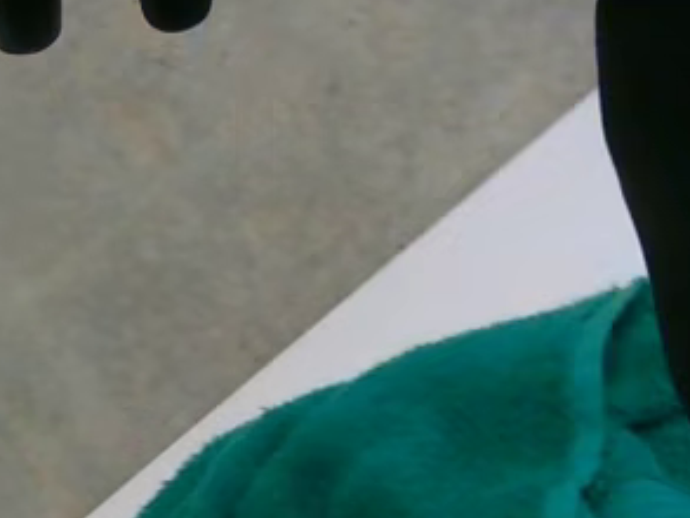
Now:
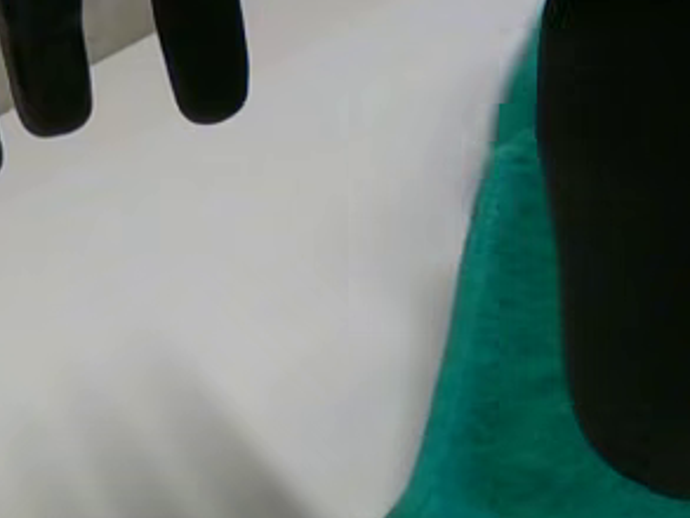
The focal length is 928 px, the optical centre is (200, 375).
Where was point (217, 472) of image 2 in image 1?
out of view
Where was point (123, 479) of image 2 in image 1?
out of view
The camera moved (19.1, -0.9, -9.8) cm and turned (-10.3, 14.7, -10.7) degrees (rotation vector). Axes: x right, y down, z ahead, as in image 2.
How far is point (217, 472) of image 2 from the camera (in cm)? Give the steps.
Same point in image 1: out of view, so can't triangulate
Estimated depth ≈ 31.3 cm
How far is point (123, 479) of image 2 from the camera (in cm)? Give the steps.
Same point in image 1: out of view, so can't triangulate
Estimated depth ≈ 32.7 cm
